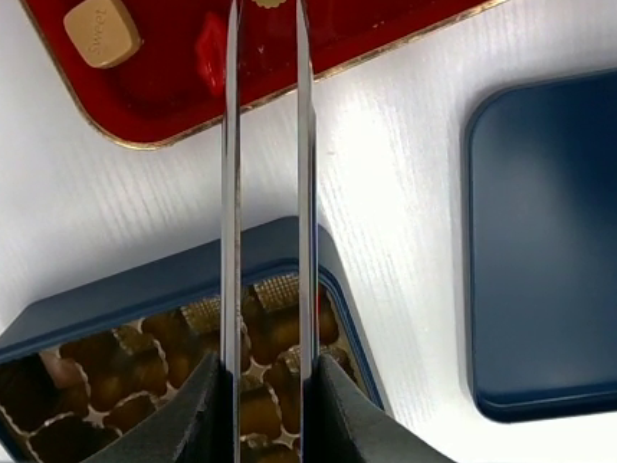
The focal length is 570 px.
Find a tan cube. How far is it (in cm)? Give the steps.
Location: (99, 26)
Endpoints: (78, 48), (128, 14)
Size in pixels = √((128 − 78)² + (48 − 14)²) = 60 px
True size ≈ 2.5 cm
Distance from the camera = focal length × true size / size in pixels = 570 × 2.5 / 60 = 23.8 cm
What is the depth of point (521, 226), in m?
0.280
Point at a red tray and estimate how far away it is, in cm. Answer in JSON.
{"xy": [377, 0], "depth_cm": 23.4}
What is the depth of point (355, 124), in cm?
26.0
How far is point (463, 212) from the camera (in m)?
0.277
